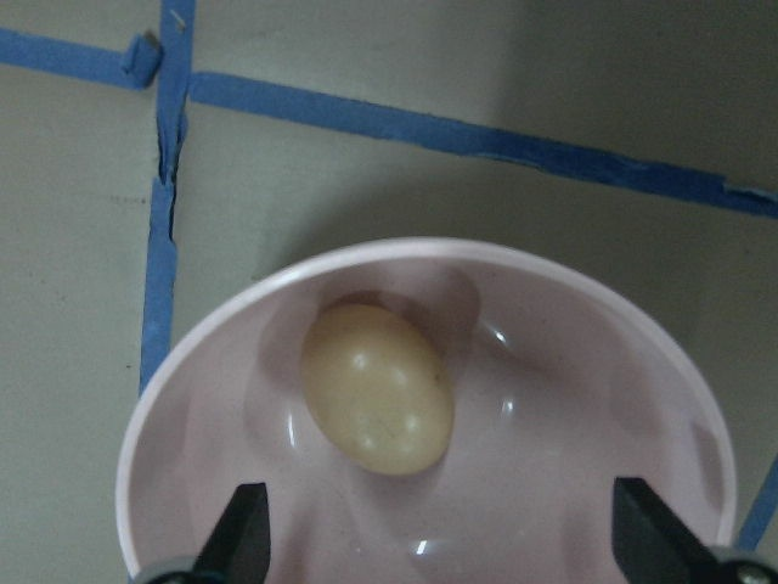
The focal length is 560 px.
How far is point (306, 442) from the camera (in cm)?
19.9
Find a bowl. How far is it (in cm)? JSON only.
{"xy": [576, 394], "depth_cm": 17.9}
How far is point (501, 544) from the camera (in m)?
0.195
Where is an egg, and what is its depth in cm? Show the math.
Pixel: (379, 398)
Opposite edges: (312, 324), (441, 453)
Apparent size = √((441 − 312)² + (453 − 324)²) = 182 px
True size ≈ 5.6 cm
Depth = focal length × true size / apparent size = 560 × 5.6 / 182 = 17.2 cm
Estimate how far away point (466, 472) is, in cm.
20.4
